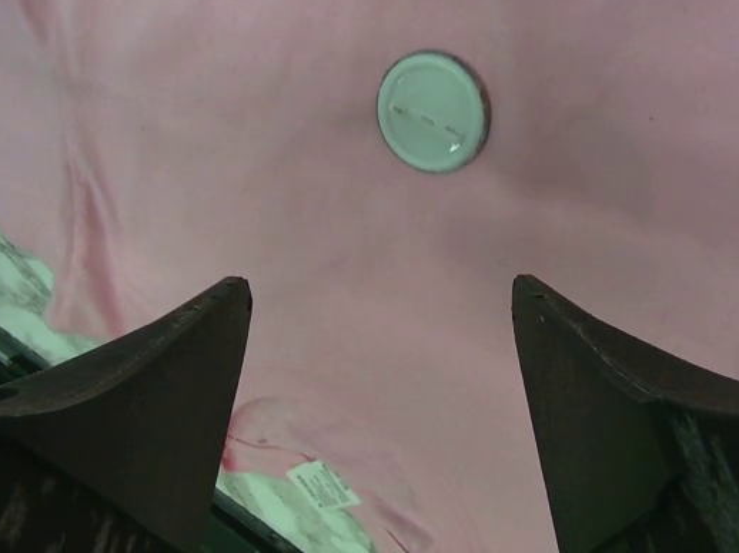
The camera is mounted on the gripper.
- Along the gripper's forward direction, how far do the fingertips have left to the plastic lid? Use cm. Just the number.
= 7.3
- which way to nudge the arm for the plastic lid, left or right
= right
- Estimate how far the T-shirt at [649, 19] sits to the left or right of the gripper tips. Use cm. Just the number. Positive means right.
= +7.6
- Is the label positioned to the left or right of the gripper in this frame?
= left
- Along the tool's pointing axis, how far past the tip is the T-shirt? Use cm. Just the number.
= 6.0
